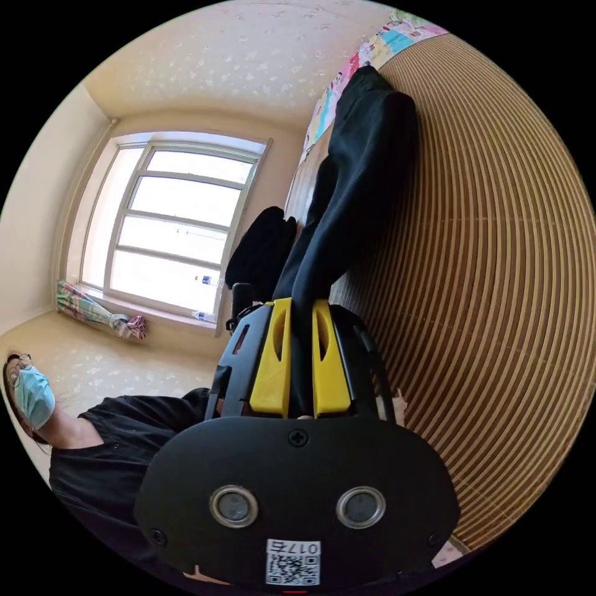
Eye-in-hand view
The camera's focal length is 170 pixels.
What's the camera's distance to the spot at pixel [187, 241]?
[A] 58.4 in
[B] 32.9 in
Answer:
[A] 58.4 in
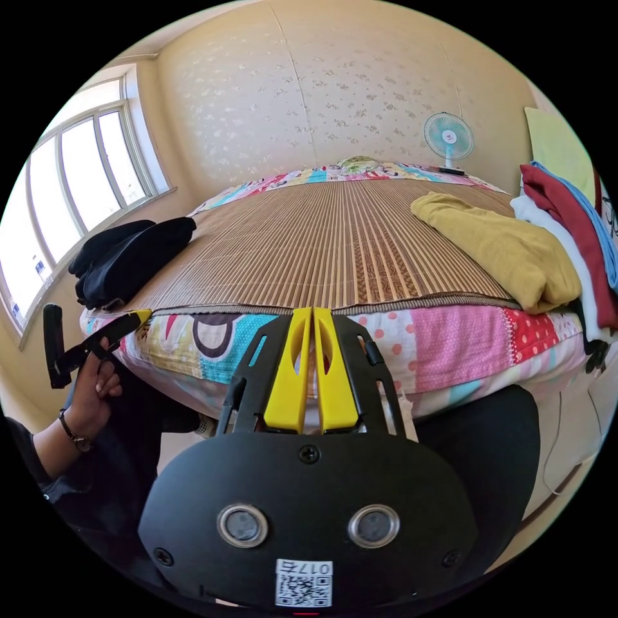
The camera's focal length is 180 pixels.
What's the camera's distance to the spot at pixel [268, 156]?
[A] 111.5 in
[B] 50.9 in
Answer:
[B] 50.9 in
